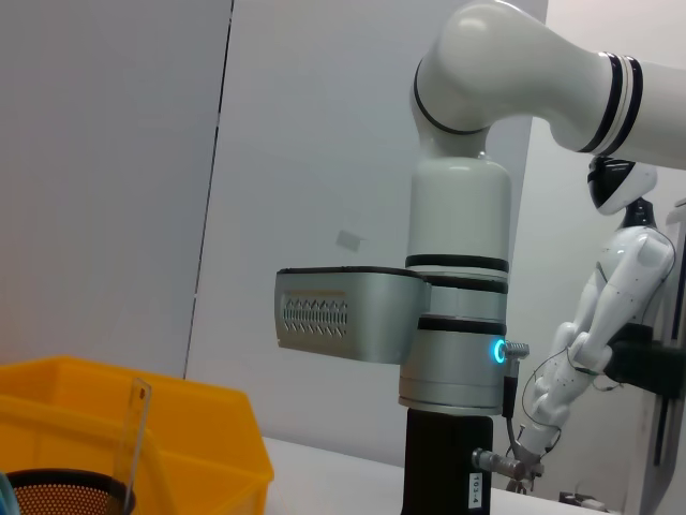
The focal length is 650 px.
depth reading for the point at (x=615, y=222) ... 2.35 m
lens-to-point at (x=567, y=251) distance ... 2.40 m
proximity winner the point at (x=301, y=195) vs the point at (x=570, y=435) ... the point at (x=301, y=195)
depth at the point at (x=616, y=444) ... 2.22 m
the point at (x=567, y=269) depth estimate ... 2.39 m
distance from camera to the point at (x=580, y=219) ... 2.39 m
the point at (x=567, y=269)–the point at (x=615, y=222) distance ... 0.23 m
